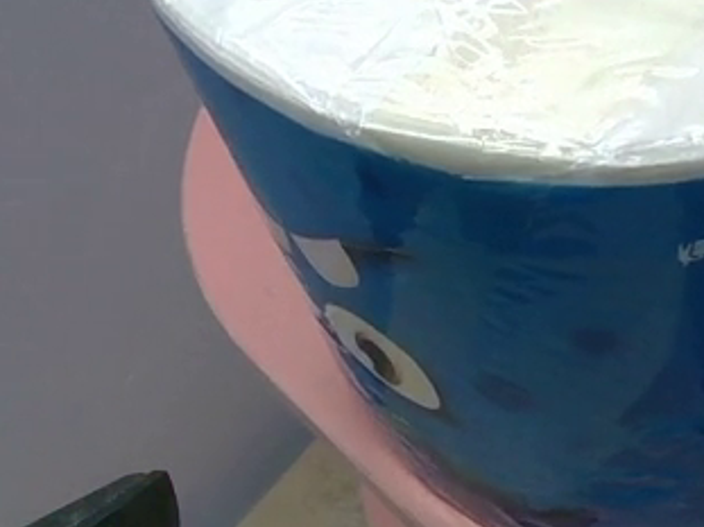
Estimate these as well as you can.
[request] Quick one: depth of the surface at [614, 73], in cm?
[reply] about 8.5 centimeters
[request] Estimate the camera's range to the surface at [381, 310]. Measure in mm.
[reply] about 113 millimeters
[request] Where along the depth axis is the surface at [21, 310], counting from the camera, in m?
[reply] about 0.447 meters
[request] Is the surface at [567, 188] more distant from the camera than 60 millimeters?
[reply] yes
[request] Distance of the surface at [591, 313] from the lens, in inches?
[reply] about 3.8 inches
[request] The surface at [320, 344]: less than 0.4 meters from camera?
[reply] yes
